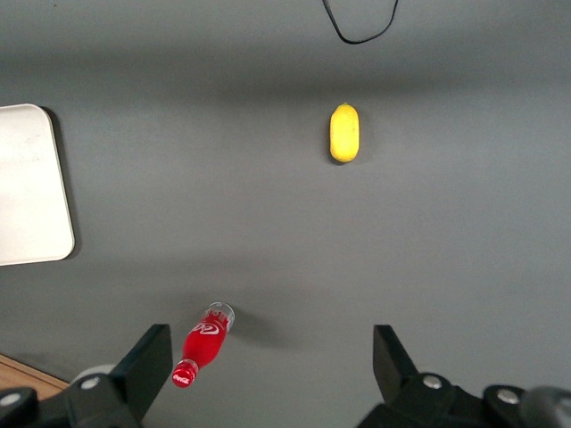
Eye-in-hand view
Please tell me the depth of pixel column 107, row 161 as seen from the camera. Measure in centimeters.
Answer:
58.0 centimeters
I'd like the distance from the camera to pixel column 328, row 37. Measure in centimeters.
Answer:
53.9 centimeters
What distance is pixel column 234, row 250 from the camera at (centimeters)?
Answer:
59.4 centimeters
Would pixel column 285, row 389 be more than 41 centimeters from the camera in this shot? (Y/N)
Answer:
Y
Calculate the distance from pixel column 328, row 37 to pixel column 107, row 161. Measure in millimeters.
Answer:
403 millimeters
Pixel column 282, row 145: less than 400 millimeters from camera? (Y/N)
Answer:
N
